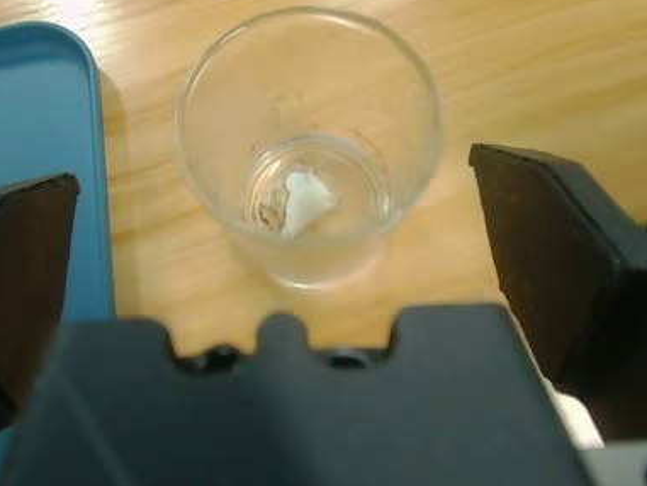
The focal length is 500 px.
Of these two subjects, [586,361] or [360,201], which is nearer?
[586,361]

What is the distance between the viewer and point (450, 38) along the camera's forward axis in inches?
8.99

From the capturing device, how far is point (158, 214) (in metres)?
0.209

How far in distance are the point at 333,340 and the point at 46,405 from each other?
0.498ft

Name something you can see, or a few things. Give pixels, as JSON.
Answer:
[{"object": "glass", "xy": [308, 145]}]

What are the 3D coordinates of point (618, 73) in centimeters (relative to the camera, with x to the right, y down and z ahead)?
(12.6, -7.3, 22.3)

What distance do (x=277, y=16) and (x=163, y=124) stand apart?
10.3cm

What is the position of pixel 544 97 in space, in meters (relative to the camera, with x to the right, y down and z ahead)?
(0.094, -0.062, 0.221)

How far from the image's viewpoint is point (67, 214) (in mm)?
105

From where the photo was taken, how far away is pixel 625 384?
81 mm

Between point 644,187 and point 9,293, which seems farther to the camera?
point 644,187

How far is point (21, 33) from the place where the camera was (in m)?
0.219

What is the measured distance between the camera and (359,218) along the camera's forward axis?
8.18 inches

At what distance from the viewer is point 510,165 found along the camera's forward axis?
0.104 meters

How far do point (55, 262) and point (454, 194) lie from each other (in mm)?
157

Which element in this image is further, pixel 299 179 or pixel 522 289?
pixel 299 179

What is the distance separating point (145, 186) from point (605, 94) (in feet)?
0.657

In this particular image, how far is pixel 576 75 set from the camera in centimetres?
22.3
